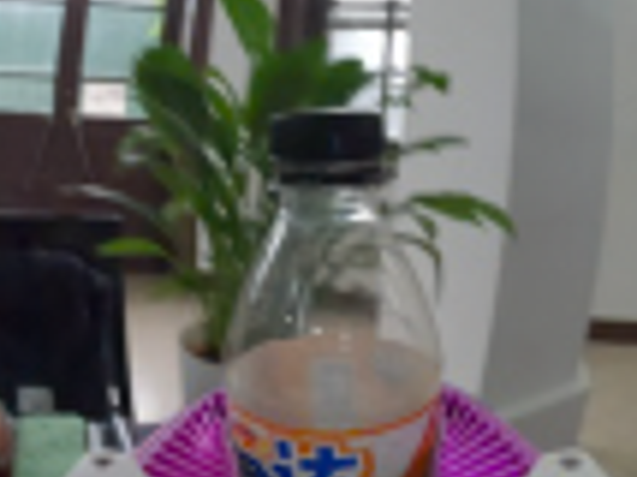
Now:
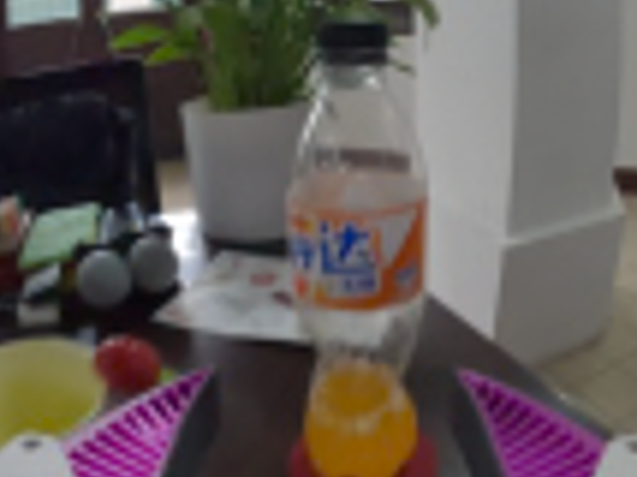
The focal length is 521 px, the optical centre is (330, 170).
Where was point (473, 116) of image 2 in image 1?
[452, 299]
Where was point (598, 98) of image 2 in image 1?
[576, 281]
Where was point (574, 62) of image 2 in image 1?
[558, 249]
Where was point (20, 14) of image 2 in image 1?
out of view
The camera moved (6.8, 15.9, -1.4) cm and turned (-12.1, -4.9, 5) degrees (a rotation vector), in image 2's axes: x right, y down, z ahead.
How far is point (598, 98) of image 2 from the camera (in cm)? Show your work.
Same point in image 1: (576, 281)
Lens distortion: too large to triangulate
Depth: about 122.8 cm
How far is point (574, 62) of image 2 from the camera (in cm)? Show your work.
Same point in image 1: (558, 249)
Lens distortion: too large to triangulate
Depth: about 116.5 cm
